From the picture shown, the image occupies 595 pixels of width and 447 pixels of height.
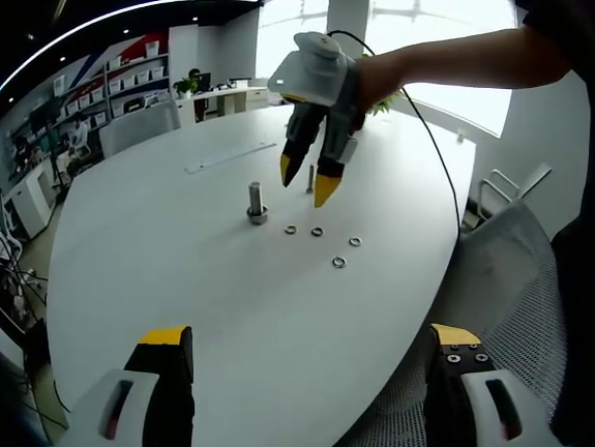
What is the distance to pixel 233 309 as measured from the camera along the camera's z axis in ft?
0.761

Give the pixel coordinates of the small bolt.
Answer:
(311, 175)

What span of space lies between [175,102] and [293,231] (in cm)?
103.4

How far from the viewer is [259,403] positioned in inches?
5.98

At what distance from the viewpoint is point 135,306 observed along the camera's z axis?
21.5 cm

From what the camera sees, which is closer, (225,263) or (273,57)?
(225,263)

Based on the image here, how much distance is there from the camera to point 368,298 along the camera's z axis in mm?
250

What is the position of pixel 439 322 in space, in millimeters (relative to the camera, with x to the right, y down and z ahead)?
(181, 124, 215)

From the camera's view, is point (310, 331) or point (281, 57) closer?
point (310, 331)

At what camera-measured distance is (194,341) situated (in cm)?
19.4

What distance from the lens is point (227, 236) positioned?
1.077ft

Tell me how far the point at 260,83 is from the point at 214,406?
450.5 centimetres

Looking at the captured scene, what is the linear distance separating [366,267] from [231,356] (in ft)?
0.684

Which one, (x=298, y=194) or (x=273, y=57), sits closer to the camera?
(x=298, y=194)

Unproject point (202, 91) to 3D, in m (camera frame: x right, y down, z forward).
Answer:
(-1.585, -2.205, 2.907)

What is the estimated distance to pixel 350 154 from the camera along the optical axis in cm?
23.5

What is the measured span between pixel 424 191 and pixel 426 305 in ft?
1.111

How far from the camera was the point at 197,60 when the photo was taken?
372.0 centimetres
